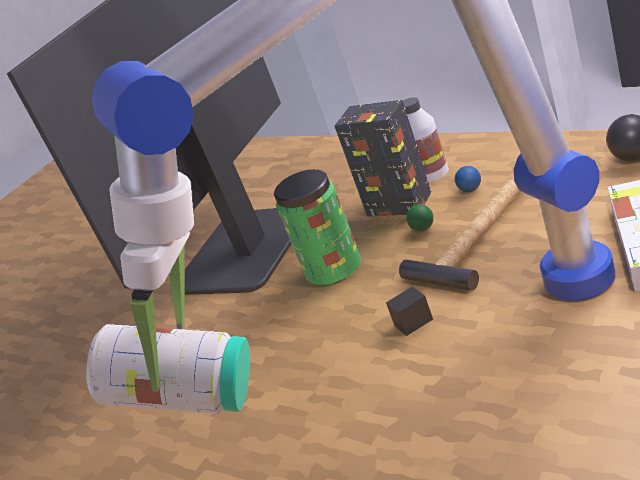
Using depth, how far is the box at (383, 157) from the ball at (467, 178)?
=> roughly 0.13 metres
Let me know the depth of the ball at (467, 178).
=> roughly 1.34 metres
With the hammer at (461, 247) as zero, what's the depth of the bottle at (426, 140)?
=> roughly 0.18 metres
How far from the camera would you say the box at (383, 157) is?
=> roughly 1.32 metres
Judge whether the spot at pixel (377, 307) lies more than 3 metres away from the camera. Reply YES or NO.
=> NO
